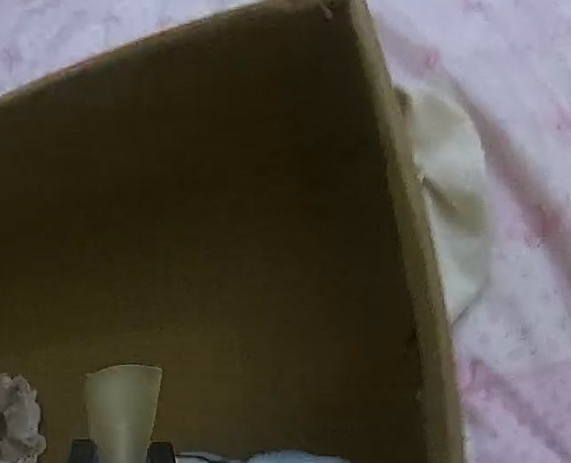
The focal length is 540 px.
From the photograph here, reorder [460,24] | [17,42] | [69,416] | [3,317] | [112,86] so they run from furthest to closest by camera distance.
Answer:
[17,42], [460,24], [3,317], [69,416], [112,86]

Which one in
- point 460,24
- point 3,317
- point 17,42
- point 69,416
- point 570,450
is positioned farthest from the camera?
point 17,42

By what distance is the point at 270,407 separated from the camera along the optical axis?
8.17 inches

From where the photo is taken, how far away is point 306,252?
224 millimetres

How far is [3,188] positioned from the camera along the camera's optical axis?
20.2 cm

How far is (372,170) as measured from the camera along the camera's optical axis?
22.5cm

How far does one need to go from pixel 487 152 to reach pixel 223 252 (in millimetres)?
162

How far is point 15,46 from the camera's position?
53.9 centimetres

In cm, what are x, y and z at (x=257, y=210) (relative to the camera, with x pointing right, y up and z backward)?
(-1.2, 0.9, -23.4)

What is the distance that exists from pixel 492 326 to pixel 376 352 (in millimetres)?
69

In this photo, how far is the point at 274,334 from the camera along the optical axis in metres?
0.217

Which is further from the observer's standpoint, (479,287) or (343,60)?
(479,287)

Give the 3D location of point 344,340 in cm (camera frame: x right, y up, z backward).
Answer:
(2.4, -4.2, -21.1)

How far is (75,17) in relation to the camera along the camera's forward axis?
0.568 meters

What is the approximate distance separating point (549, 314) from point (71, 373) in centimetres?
22.8

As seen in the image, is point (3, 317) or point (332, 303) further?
point (3, 317)

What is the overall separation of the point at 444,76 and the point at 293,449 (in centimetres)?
24.1

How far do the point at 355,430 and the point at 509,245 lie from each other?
126 millimetres

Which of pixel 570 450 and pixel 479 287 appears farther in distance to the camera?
pixel 479 287

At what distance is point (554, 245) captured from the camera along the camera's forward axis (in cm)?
25.0

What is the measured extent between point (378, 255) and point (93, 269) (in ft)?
0.427

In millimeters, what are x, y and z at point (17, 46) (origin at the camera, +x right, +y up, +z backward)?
(-286, 223, -538)

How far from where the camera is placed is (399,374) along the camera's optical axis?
202 millimetres
